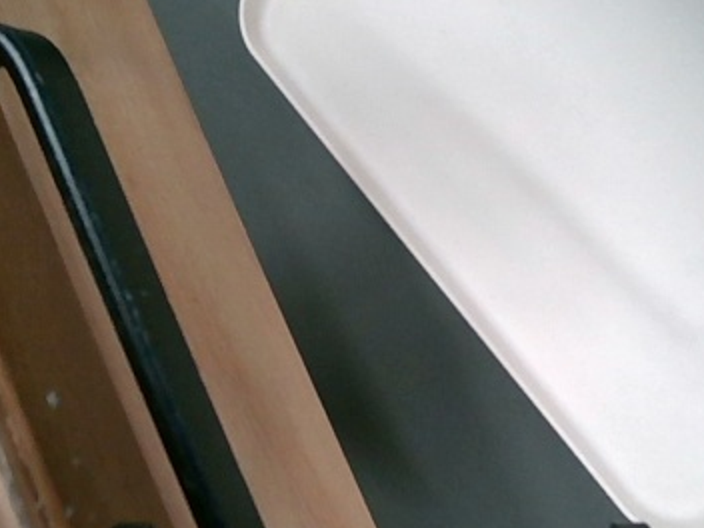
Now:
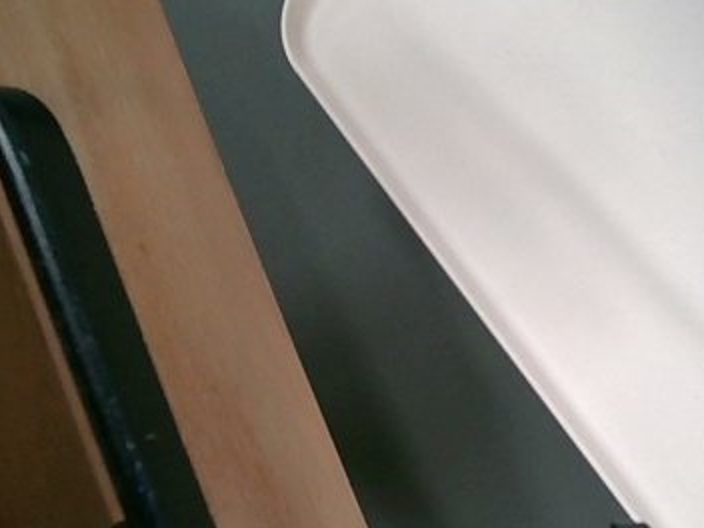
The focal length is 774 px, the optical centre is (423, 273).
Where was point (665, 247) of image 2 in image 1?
[588, 199]
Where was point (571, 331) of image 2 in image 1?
[509, 280]
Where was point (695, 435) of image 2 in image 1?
[621, 366]
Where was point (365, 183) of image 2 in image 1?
[321, 156]
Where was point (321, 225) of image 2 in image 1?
[283, 197]
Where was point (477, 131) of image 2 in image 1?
[419, 104]
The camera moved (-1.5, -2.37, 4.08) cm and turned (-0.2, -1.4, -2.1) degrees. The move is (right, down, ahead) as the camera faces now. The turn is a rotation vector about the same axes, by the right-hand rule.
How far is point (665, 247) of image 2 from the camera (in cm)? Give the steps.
In image 1: (588, 199)
Lens distortion: small
With the camera's turn undone = (588, 199) rotated by (0.2, 1.4, 2.1) degrees = (611, 202)
Shift in x = 611 - 665 = -54 px
Pixels from centre = 611 - 423 = 188 px
Depth = (focal length * move right - pixels from centre * move ahead) / shift = (774 * (-1.5) - 188 * 4.08) / (-54) = (-1161 - 767.04) / (-54) = -1928.04 / (-54) = 35.7 cm
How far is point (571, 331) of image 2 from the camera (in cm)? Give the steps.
In image 1: (509, 280)
Lens distortion: small
With the camera's turn undone = (509, 280) rotated by (0.2, 1.4, 2.1) degrees = (528, 281)
Shift in y = 281 - 331 = -50 px
Pixels from centre = 281 - 273 = 8 px
Depth = (focal length * move down - pixels from centre * move ahead) / shift = (774 * (-2.37) - 8 * 4.08) / (-50) = (-1834.38 - 32.64) / (-50) = -1867.02 / (-50) = 37.3 cm
